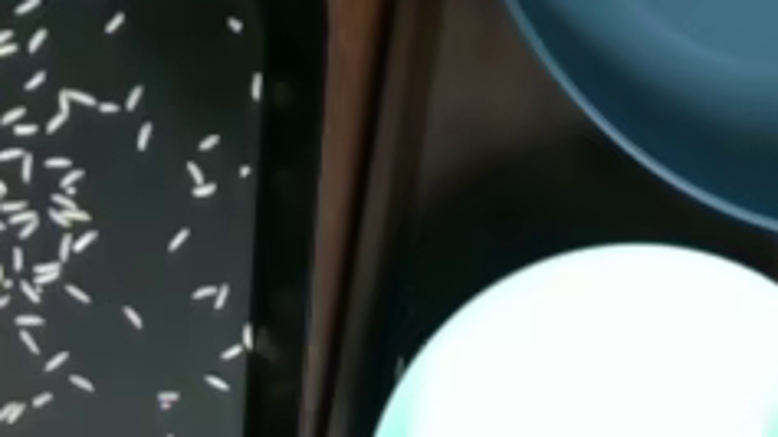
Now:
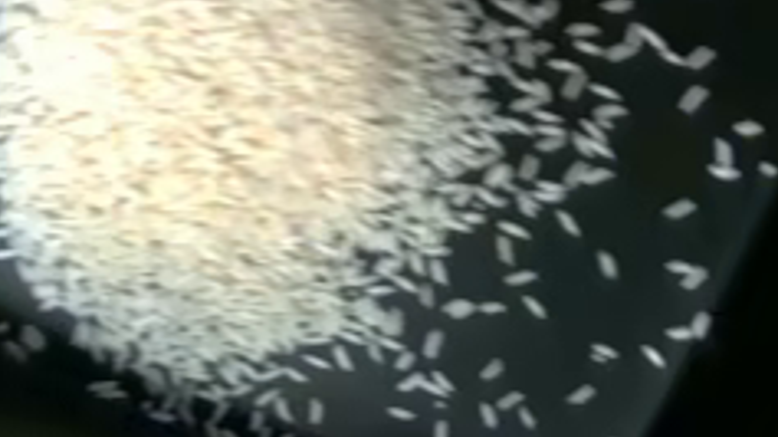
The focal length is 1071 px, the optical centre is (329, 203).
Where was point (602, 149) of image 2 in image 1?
[77, 215]
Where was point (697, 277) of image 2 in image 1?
[222, 294]
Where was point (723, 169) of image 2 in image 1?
[202, 187]
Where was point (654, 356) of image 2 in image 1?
[217, 382]
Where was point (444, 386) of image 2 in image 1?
out of view
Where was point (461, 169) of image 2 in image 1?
out of view
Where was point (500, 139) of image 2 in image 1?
out of view
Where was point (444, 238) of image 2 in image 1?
out of view
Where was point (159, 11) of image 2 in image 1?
out of view
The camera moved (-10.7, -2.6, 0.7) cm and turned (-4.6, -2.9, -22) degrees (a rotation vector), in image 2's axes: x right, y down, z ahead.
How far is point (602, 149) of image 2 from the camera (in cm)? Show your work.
Match in image 1: (77, 215)
Lens distortion: small
Corrected for the turn = (77, 215) rotated by (4.6, 2.9, 22) degrees = (161, 47)
Disparity in x = 161 − 602 = -441 px
Pixels from centre = 161 − 329 = -168 px
Depth = (focal length × move right − pixels from centre × move ahead) / disparity = (1071 × (-10.7) − (-168) × 0.7) / (-441) = (-11459.7 − (-117.6)) / (-441) = -11342.1 / (-441) = 25.7 cm
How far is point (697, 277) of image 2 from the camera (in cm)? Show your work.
Match in image 1: (222, 294)
Lens distortion: small
Corrected for the turn = (222, 294) rotated by (4.6, 2.9, 22) degrees = (266, 174)
Disparity in x = 266 − 697 = -431 px
Pixels from centre = 266 − 329 = -63 px
Depth = (focal length × move right − pixels from centre × move ahead) / disparity = (1071 × (-10.7) − (-63) × 0.7) / (-431) = (-11459.7 − (-44.1)) / (-431) = -11415.6 / (-431) = 26.5 cm
